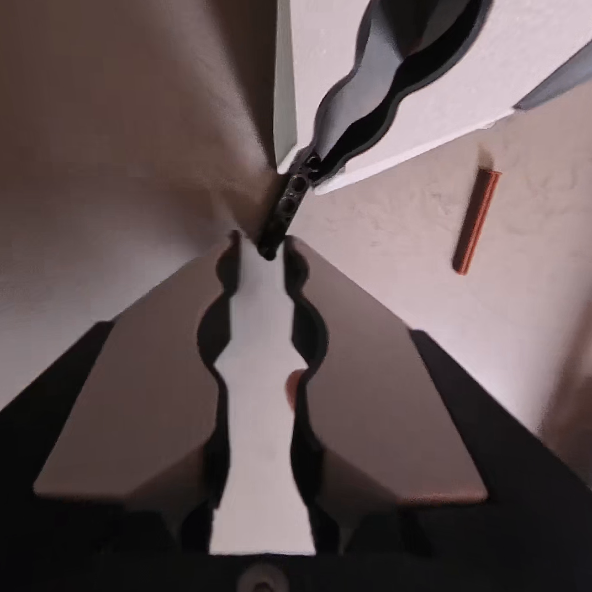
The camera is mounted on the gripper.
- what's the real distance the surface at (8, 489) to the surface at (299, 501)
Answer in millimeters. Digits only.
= 163
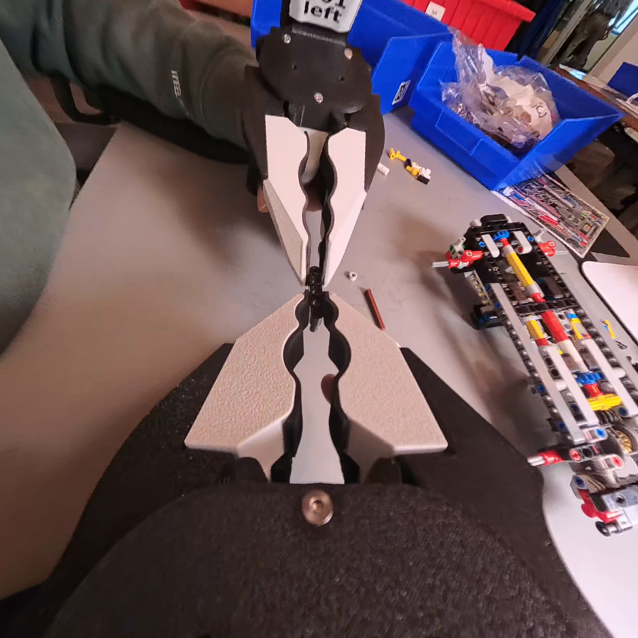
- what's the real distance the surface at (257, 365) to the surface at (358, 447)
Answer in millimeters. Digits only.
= 39
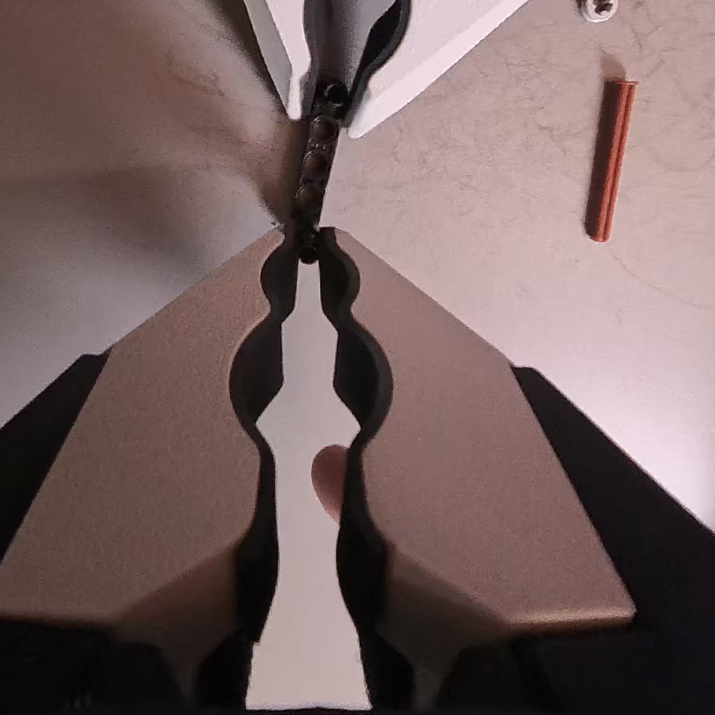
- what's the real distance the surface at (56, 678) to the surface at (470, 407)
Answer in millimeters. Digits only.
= 55
